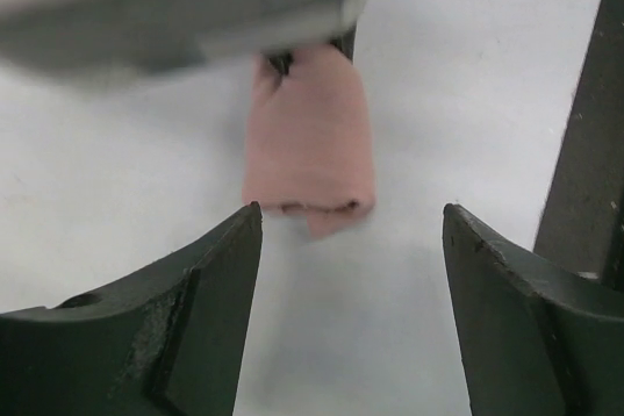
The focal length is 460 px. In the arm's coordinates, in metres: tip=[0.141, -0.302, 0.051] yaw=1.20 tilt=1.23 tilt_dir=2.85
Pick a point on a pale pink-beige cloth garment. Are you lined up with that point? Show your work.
Pale pink-beige cloth garment: pixel (308, 142)
Going straight down, the gripper lands at: (377, 239)
Error right in the image ≈ -0.019 m
Error up in the image ≈ 0.032 m
Image right, in the arm's axes = (cos(yaw), sin(yaw)) = (cos(1.20), sin(1.20)) = (0.362, 0.932)
Image up, in the arm's axes = (-sin(yaw), cos(yaw)) = (-0.932, 0.362)
Move = error right · image right + error up · image up = -0.019 · (0.362, 0.932) + 0.032 · (-0.932, 0.362) = (-0.037, -0.006) m
Target = tip + move = (0.141, -0.302) + (-0.037, -0.006) = (0.104, -0.308) m
Distance to move = √((-0.037)² + (-0.006)²) = 0.037 m
Lined up (within 0.02 m)? 0.037 ≥ 0.02, so no
